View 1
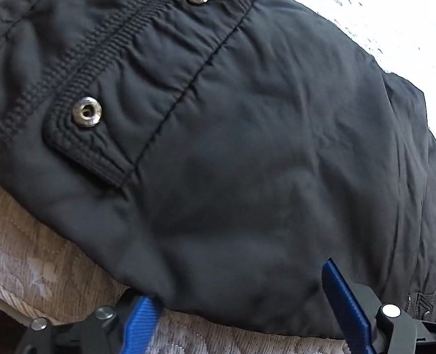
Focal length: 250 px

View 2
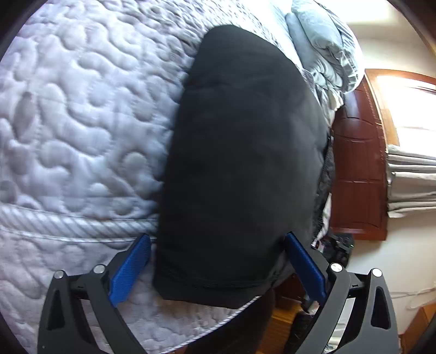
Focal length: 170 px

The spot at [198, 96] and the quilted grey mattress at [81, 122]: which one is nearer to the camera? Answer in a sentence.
Looking at the spot at [198, 96] and the quilted grey mattress at [81, 122], what sits nearer the lens is the quilted grey mattress at [81, 122].

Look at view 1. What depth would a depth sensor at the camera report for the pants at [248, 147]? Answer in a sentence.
Relative to the camera, the pants at [248, 147] sits at a depth of 4.5 in.

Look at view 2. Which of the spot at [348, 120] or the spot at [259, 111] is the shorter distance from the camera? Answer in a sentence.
Comparing the spot at [348, 120] with the spot at [259, 111], the nearer to the camera is the spot at [259, 111].

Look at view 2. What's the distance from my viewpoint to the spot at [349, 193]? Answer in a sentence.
The camera is separated from the spot at [349, 193] by 39.0 in.

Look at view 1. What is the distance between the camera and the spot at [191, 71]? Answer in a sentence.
The camera sees the spot at [191, 71] at a depth of 4.2 in.

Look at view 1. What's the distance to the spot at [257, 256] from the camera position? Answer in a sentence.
The spot at [257, 256] is at a depth of 4.4 in.

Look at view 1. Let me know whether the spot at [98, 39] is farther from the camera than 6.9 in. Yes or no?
no

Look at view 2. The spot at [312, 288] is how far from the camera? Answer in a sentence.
The camera sees the spot at [312, 288] at a depth of 2.6 in.

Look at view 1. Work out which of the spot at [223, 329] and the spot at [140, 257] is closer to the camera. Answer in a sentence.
Between the spot at [223, 329] and the spot at [140, 257], the one closer to the camera is the spot at [140, 257].

